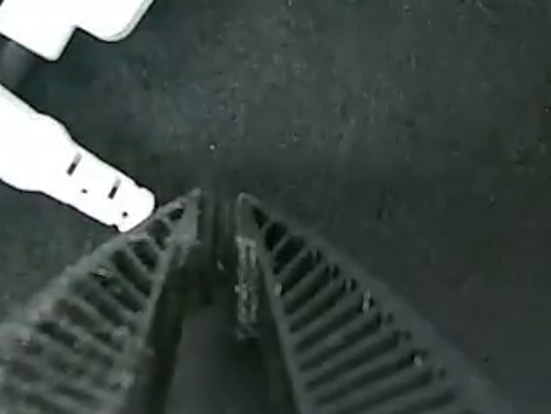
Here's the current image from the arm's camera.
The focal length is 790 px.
dist pixel x=491, y=162 to pixel x=59, y=26 (inches)?
3.1 inches
How far is pixel x=179, y=373 from me, looking through this camera (inches)?
5.3 inches
How far into the scene is pixel x=285, y=350, counting from the camera (inches)?
3.9 inches
Quick sanity check: pixel x=491, y=162 more than 4 inches out from the camera? Write 1 for yes and 0 for no.
1
How far from the camera would you say pixel x=59, y=26 is (inches)?
4.6 inches
